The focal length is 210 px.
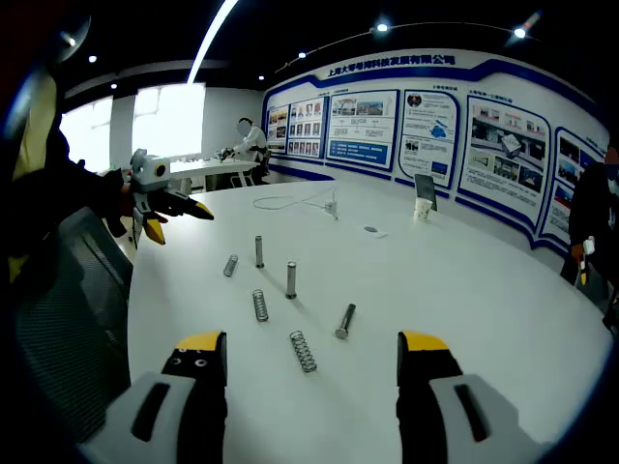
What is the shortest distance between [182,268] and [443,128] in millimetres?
2304

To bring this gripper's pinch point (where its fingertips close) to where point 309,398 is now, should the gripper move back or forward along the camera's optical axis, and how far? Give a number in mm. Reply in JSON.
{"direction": "forward", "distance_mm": 28}

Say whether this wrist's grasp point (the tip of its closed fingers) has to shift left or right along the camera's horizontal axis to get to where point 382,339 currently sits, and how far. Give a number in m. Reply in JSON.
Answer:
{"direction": "right", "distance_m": 0.085}

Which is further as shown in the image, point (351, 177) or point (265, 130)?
point (265, 130)

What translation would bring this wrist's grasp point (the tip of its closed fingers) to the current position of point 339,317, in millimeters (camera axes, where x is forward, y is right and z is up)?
(137, 33, -46)

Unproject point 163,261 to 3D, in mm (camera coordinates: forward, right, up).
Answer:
(329, -300, -46)

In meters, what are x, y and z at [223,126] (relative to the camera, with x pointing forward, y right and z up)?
(3.710, -1.976, 2.500)

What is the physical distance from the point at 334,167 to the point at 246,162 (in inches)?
51.20

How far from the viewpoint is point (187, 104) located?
2973 mm

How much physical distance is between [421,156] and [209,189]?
3216 mm

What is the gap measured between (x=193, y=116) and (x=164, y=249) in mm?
4423

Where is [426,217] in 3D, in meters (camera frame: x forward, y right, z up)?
(0.703, 0.439, 0.081)

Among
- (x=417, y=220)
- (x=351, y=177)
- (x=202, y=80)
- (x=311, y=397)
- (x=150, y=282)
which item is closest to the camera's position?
(x=311, y=397)

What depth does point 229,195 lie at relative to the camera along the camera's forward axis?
2.617 feet

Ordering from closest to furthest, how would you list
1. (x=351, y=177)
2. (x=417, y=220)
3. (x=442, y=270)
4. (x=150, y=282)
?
(x=150, y=282) → (x=442, y=270) → (x=417, y=220) → (x=351, y=177)

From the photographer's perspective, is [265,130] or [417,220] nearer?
[417,220]

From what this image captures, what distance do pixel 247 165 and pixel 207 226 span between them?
1939 millimetres

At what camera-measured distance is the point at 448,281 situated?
0.348 meters

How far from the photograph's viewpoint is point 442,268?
39.6cm

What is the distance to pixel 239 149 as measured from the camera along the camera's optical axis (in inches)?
96.91

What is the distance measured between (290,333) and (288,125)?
4.035 meters

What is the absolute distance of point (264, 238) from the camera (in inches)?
18.27

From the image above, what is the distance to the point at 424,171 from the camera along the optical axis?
1.871 m

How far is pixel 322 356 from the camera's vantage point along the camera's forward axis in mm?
204

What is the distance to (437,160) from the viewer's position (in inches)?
67.32

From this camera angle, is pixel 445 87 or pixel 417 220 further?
pixel 445 87

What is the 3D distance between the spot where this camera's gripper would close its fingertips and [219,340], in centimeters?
6.6
